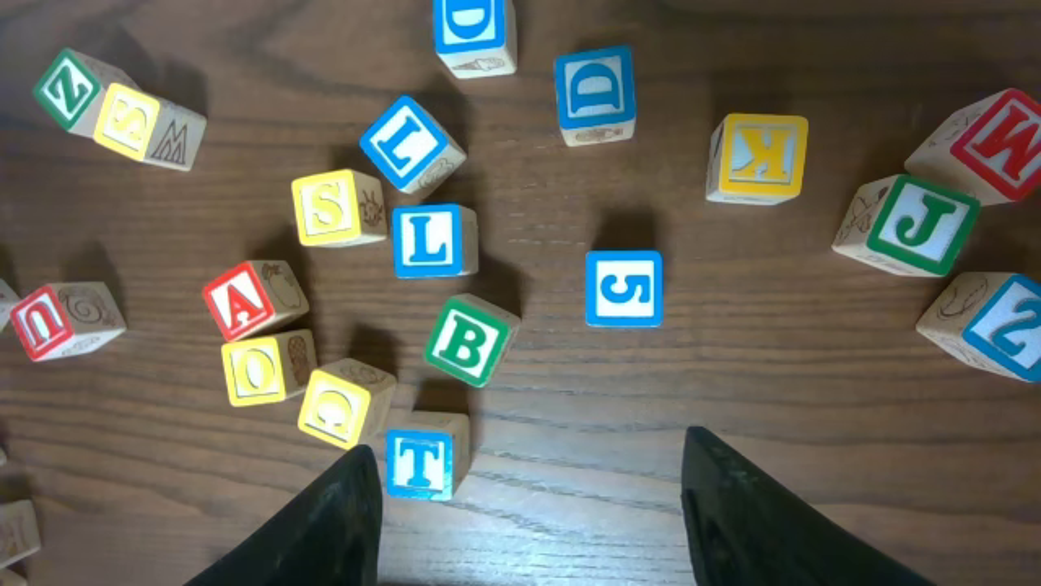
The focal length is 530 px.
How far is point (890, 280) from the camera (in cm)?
22.0
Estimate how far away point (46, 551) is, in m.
0.30
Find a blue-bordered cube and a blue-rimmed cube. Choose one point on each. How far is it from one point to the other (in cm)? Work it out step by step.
Blue-bordered cube: at (623, 271), depth ~ 21.0 cm
Blue-rimmed cube: at (410, 147), depth ~ 22.4 cm
Gap in the image plane ~ 10.2 cm
Depth gap = 22.4 - 21.0 = 1.4 cm
Distance = sqrt(gap in the image plane**2 + depth gap**2) = sqrt(10.2**2 + 1.4**2) = 10.3 cm
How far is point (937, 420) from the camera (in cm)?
22.0
